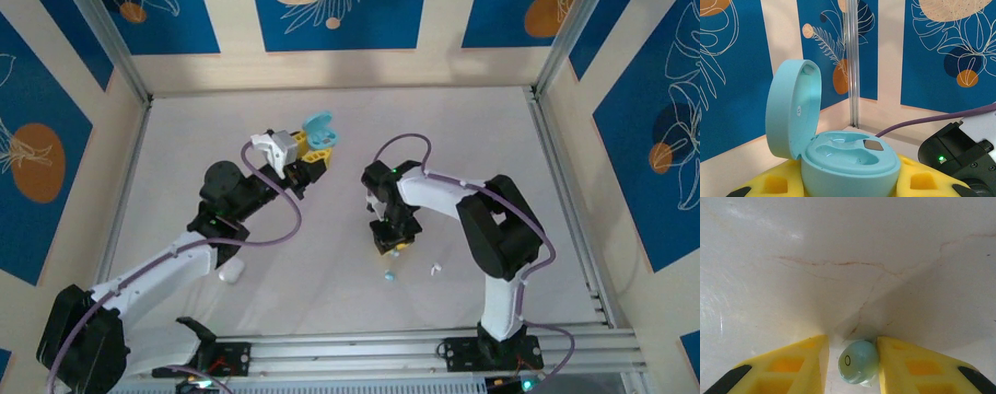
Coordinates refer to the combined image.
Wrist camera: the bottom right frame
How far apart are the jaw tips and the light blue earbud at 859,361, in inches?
0.5 in.
